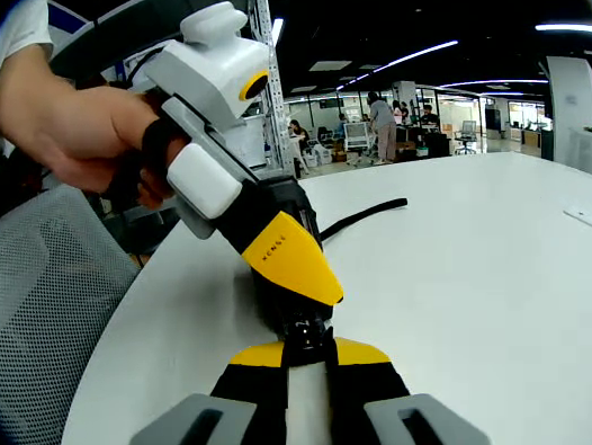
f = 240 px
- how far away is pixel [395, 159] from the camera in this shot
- About 4.08 m from the camera.
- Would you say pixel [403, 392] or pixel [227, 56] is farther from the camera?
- It would be pixel [227, 56].
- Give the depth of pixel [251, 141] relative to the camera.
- Close to 1.11 m.
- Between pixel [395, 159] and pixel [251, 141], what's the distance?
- About 3.71 m apart.
